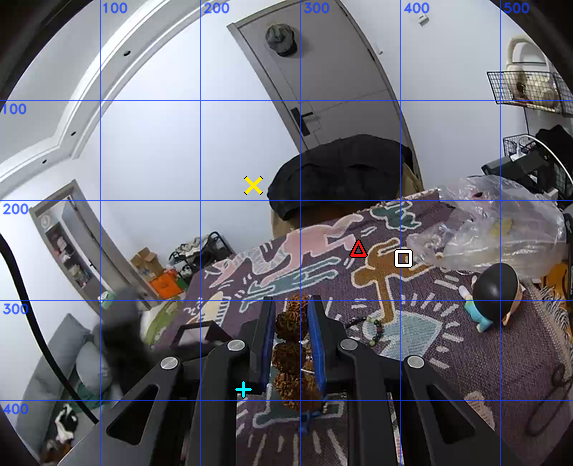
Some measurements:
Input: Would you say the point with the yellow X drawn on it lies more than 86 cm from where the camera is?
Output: yes
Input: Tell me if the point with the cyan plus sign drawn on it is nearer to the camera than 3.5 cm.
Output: no
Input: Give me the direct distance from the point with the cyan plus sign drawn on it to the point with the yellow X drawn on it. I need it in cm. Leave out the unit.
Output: 184.4
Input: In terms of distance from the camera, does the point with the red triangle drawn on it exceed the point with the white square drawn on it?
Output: yes
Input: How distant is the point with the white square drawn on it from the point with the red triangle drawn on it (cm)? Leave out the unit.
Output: 10.9
